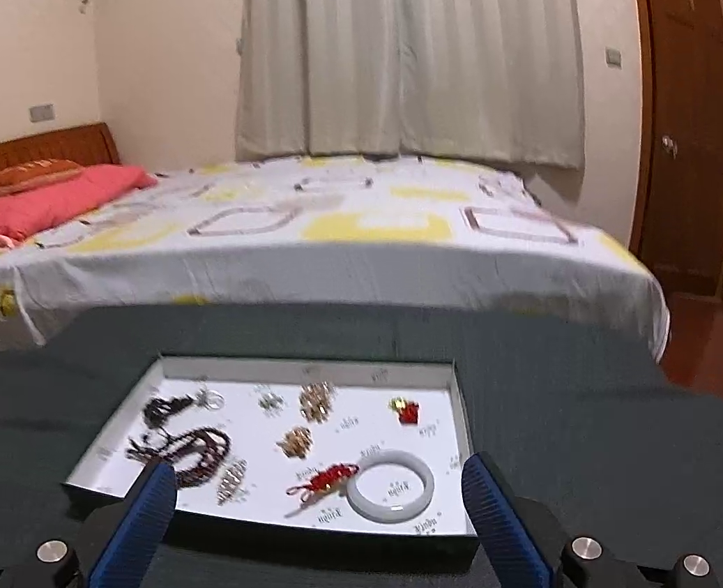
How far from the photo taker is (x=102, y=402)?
406mm

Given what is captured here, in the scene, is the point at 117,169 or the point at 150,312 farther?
the point at 117,169

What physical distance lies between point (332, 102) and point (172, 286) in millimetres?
1439

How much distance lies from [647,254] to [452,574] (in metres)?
2.312

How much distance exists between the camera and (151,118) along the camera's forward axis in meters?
2.016

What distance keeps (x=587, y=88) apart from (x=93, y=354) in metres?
2.191

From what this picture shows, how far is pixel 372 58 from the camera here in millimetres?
1744

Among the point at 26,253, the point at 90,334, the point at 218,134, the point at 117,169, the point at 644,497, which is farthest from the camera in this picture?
the point at 218,134

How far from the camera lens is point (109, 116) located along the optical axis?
6.600 feet

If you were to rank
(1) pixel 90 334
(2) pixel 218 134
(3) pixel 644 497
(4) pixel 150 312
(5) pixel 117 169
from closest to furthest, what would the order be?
(3) pixel 644 497 → (1) pixel 90 334 → (4) pixel 150 312 → (5) pixel 117 169 → (2) pixel 218 134

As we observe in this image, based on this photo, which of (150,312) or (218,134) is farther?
(218,134)

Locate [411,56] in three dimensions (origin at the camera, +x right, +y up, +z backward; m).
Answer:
(0.246, 1.092, -1.740)

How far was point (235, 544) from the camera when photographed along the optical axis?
256mm

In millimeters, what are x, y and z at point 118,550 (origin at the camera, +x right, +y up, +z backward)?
(-51, -53, -67)

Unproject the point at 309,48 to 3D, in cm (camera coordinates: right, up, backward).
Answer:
(-20.9, 114.3, -173.4)

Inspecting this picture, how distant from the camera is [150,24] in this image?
1794mm

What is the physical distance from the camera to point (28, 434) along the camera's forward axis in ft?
1.132

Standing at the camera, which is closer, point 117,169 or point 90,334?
point 90,334

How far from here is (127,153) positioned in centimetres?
209.9

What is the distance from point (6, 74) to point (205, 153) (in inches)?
46.11

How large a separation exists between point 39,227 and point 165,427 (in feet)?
3.723

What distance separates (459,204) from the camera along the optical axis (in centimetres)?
96.8

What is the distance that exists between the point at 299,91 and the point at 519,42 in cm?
105.3
